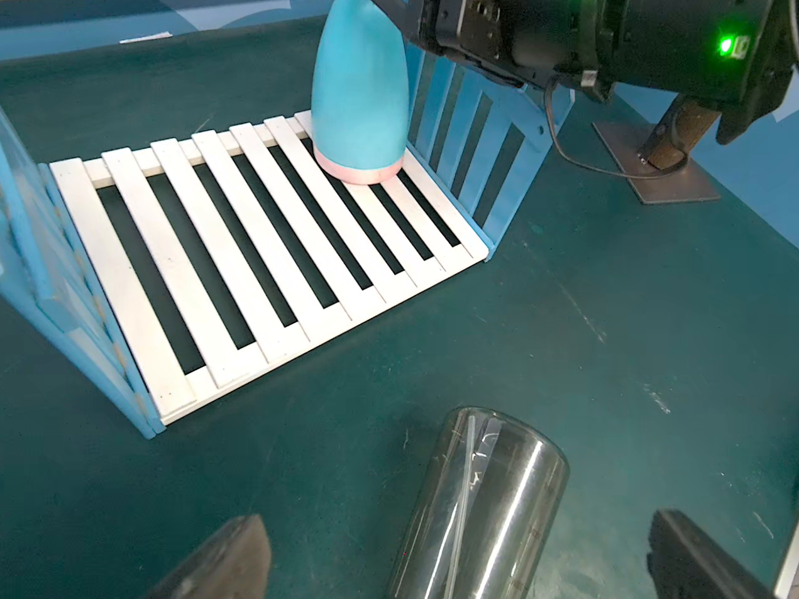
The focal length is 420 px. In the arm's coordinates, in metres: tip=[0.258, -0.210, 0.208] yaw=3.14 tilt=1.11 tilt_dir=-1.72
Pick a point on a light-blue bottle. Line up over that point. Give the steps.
Light-blue bottle: pixel (359, 82)
Going straight down, the gripper lands at: (365, 567)
Offset right in the picture ≈ -0.049 m
Offset up in the picture ≈ 0.277 m
Picture right, in the arm's axes = (cos(yaw), sin(yaw)) = (cos(3.14), sin(3.14)) = (-1.000, 0.002)
Picture up, in the arm's axes = (-sin(yaw), cos(yaw)) = (-0.002, -1.000)
Move = offset right · picture right + offset up · picture up = -0.049 · (-1.000, 0.002) + 0.277 · (-0.002, -1.000) = (0.048, -0.277) m
New position = tip + move = (0.258, -0.210) + (0.048, -0.277) = (0.306, -0.487) m
Length of the move = √(0.048² + (-0.277)²) = 0.281 m
Lined up already (within 0.02 m)? 0.281 ≥ 0.02, so no
